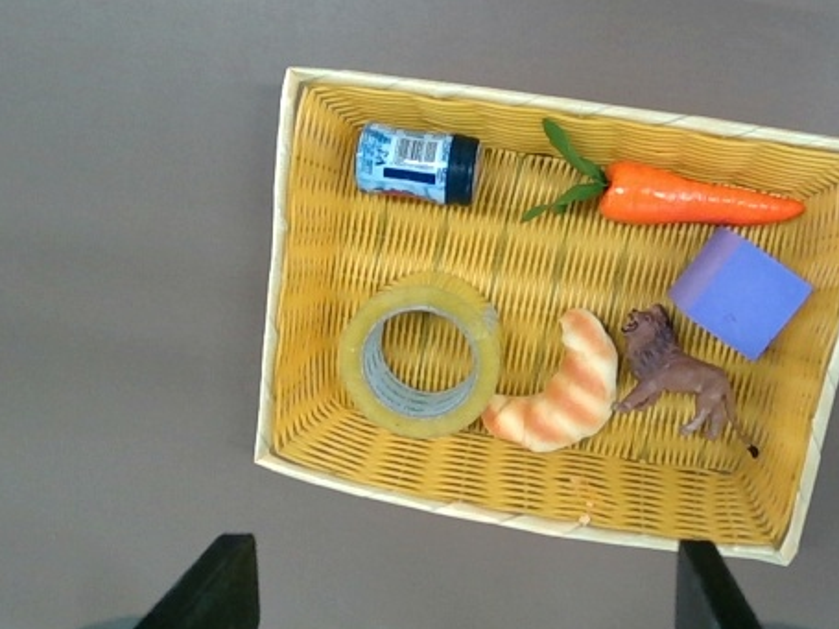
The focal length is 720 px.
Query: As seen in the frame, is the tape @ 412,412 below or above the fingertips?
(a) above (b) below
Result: a
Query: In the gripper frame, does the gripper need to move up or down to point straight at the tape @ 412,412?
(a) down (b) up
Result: a
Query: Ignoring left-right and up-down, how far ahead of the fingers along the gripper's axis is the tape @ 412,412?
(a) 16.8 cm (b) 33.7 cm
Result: b
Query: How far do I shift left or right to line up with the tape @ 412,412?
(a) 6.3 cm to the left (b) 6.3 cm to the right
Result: a
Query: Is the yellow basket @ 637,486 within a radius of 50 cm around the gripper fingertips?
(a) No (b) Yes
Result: b
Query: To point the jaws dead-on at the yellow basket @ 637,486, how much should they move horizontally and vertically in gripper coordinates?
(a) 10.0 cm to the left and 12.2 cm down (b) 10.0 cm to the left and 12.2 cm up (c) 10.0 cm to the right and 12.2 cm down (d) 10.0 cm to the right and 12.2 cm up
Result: c
